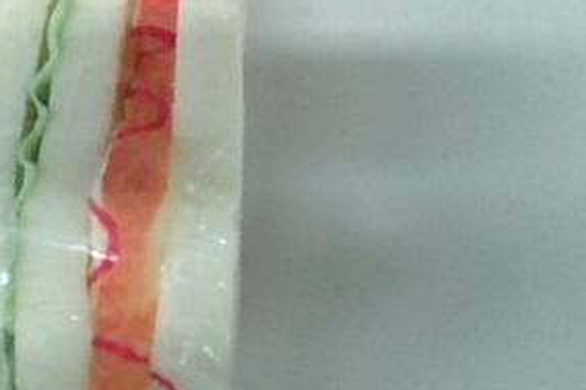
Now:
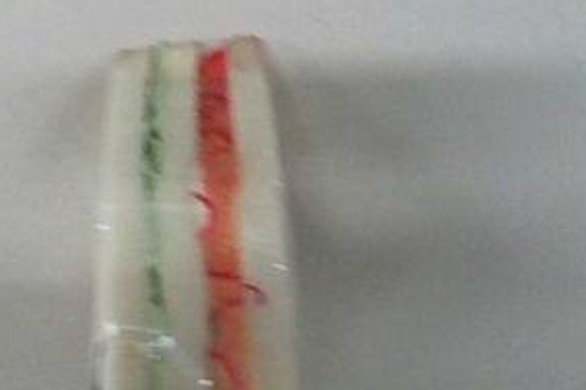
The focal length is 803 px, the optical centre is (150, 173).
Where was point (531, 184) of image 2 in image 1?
[549, 207]
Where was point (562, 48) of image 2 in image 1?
out of view
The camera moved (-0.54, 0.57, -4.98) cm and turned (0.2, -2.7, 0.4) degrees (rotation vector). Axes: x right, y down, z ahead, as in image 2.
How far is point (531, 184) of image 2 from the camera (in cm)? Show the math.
Match in image 1: (549, 207)
Lens distortion: small
With the camera's turn undone = (549, 207) rotated by (-0.2, 2.7, -0.4) degrees = (598, 208)
Disparity in x = 598 - 531 = 67 px
Pixels from centre = 598 - 150 = 448 px
Depth = (focal length * move right - pixels from centre * move ahead) / disparity = (803 * (-0.54) - 448 * (-4.98)) / 67 = (-433.62 - (-2231.04)) / 67 = 1797.42 / 67 = 26.8 cm
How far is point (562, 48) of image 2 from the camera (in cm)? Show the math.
Match in image 1: out of view, so can't triangulate
Depth by eye ≈ 25.6 cm
